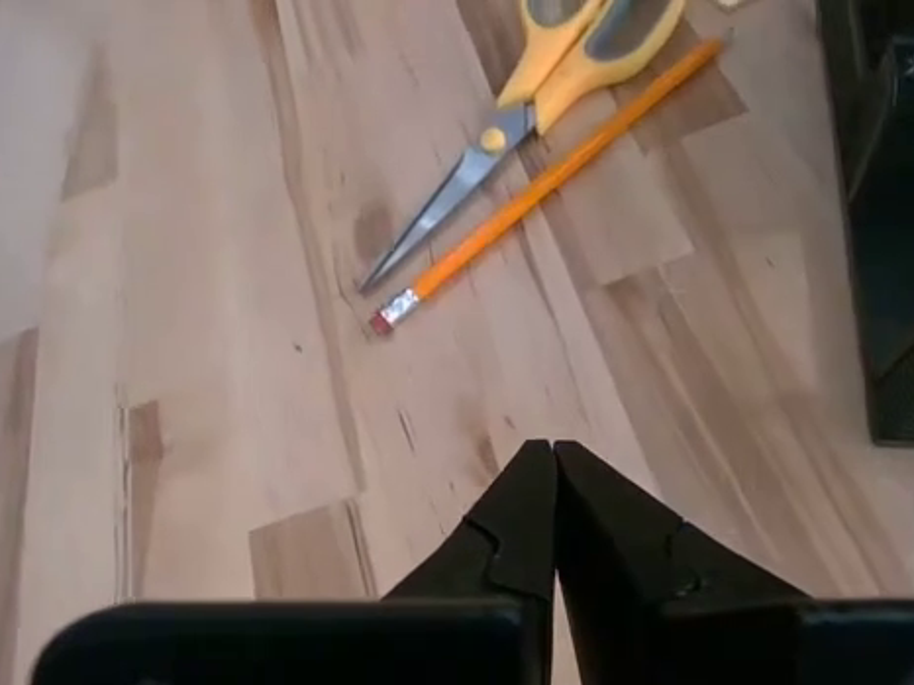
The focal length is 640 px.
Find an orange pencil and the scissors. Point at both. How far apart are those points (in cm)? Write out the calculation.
Orange pencil: pixel (556, 175), depth ~ 23.9 cm
Scissors: pixel (595, 38), depth ~ 26.0 cm
Gap across the image ~ 6.5 cm
Depth gap = 26.0 - 23.9 = 2.1 cm
Straight-line distance = sqrt(gap across the image**2 + depth gap**2) = sqrt(6.5**2 + 2.1**2) = 6.8 cm
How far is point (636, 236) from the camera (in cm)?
22.6
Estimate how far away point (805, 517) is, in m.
0.176
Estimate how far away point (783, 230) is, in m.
0.214
